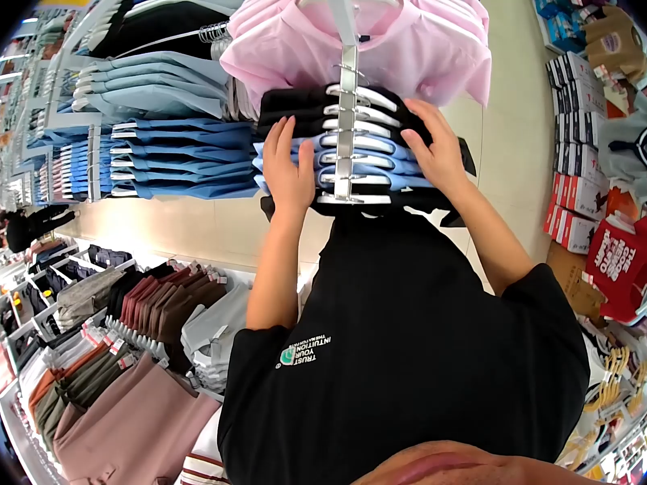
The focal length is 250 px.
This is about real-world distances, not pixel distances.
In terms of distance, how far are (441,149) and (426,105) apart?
0.07 m

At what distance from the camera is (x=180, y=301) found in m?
1.19

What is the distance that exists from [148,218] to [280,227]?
2.24 meters

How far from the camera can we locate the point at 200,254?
1.82 m

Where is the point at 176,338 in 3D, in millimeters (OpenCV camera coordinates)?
(-784, 501, 1080)

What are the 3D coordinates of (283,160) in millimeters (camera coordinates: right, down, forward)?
(-62, -127, 368)

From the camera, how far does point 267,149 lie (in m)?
0.39

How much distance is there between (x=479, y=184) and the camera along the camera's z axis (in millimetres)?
1251

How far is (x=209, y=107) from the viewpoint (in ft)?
1.72

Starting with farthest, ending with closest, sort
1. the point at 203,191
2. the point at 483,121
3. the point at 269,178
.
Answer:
the point at 483,121 > the point at 203,191 > the point at 269,178

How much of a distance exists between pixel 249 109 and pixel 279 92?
246mm

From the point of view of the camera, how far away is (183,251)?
187.4 cm

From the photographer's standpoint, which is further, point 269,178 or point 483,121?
point 483,121

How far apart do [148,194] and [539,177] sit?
1.97 metres

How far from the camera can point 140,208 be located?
1950mm

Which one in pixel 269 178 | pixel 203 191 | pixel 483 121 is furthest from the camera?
pixel 483 121

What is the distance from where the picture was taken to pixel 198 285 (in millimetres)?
1420

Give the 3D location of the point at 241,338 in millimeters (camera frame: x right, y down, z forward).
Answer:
(-149, 172, 408)

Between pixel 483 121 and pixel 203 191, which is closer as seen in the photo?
pixel 203 191

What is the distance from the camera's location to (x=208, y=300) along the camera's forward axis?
1.36 meters

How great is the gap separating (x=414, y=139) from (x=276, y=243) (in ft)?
0.90

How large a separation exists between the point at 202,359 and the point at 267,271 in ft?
2.77
